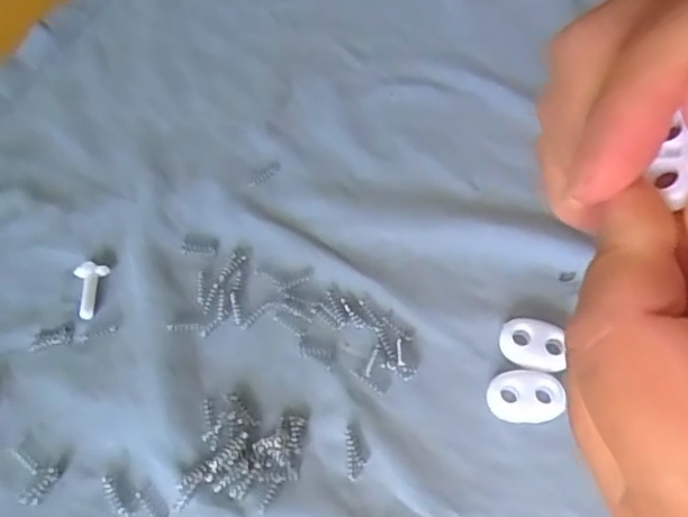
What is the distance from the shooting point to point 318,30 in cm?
28.0

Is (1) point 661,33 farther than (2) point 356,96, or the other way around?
(2) point 356,96

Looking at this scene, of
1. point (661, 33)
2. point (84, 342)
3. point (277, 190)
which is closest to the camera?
point (661, 33)

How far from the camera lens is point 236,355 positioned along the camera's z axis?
0.216 metres

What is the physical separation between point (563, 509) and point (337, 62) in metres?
0.182

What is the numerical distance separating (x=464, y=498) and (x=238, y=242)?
4.37 inches

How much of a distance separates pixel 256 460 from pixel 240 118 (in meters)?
0.132

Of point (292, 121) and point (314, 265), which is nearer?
point (314, 265)

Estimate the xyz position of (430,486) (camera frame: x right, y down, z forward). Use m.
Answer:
(0.025, 0.065, 0.194)

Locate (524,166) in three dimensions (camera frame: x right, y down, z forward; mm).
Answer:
(65, -33, 244)

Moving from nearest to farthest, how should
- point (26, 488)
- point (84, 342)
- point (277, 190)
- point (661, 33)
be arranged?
1. point (661, 33)
2. point (26, 488)
3. point (84, 342)
4. point (277, 190)

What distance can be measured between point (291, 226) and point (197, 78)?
0.273 feet

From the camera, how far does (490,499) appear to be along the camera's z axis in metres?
0.191

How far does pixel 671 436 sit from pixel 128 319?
16.9 cm

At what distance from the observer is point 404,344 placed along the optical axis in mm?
213

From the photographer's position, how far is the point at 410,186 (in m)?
0.243

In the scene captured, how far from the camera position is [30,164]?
25.7cm

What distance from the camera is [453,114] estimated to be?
25.8cm

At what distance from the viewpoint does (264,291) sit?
22.5cm

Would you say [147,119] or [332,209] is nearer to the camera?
[332,209]

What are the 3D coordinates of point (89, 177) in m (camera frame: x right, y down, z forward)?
(-0.095, -0.030, 0.252)

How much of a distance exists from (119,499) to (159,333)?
51 mm

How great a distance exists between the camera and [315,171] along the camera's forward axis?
0.249 m
